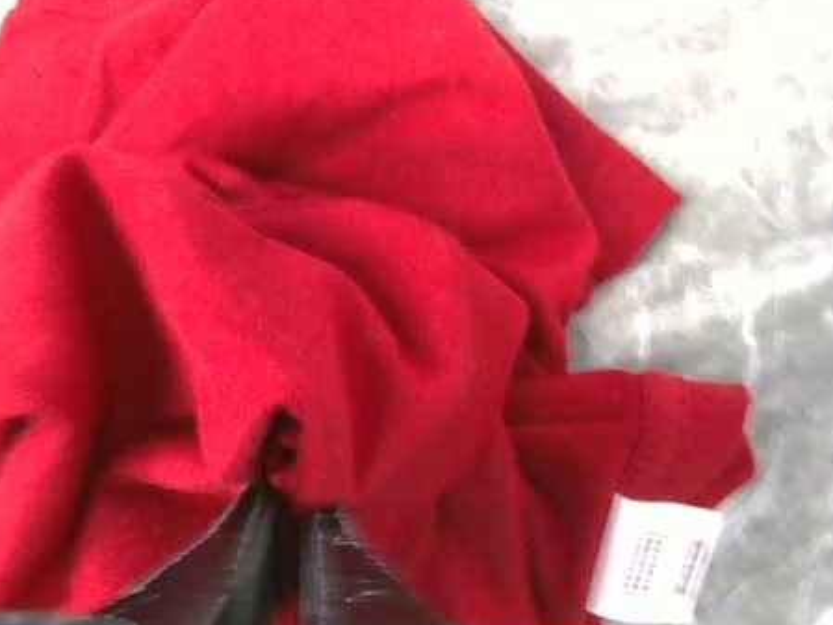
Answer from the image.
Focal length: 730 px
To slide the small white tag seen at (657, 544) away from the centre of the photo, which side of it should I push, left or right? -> Left.
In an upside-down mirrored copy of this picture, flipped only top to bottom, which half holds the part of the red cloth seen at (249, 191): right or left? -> Left.
